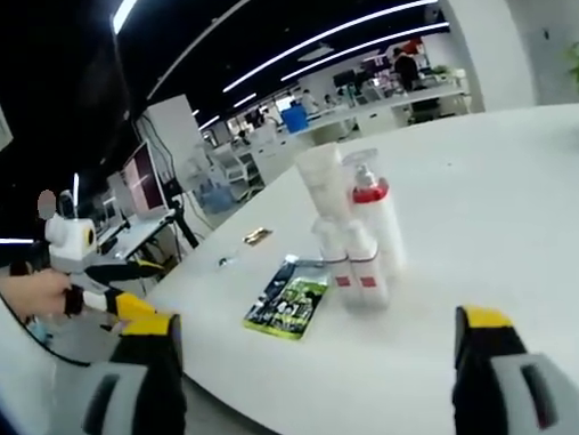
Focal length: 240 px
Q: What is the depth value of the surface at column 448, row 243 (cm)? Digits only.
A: 28.1
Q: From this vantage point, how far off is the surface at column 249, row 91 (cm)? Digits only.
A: 511.8
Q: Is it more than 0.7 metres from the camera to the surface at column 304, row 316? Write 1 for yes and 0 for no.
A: 0
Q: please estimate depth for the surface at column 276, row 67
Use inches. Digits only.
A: 189.9
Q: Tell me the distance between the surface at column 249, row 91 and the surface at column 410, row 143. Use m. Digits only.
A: 5.360
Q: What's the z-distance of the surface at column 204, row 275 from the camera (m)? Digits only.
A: 0.529
